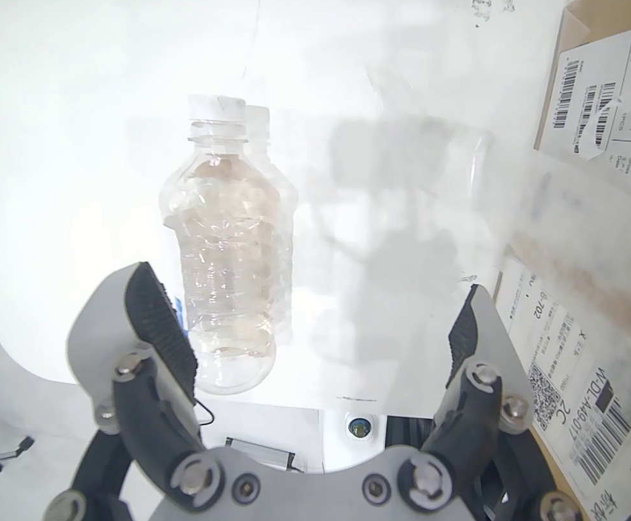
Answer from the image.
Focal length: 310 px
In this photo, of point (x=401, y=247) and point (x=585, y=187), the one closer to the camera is point (x=585, y=187).
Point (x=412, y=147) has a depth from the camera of nineteen centimetres.
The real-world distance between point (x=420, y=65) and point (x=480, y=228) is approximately eleven centimetres.
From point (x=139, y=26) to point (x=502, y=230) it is twenty-six centimetres.
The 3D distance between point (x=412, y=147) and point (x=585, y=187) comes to nine centimetres.
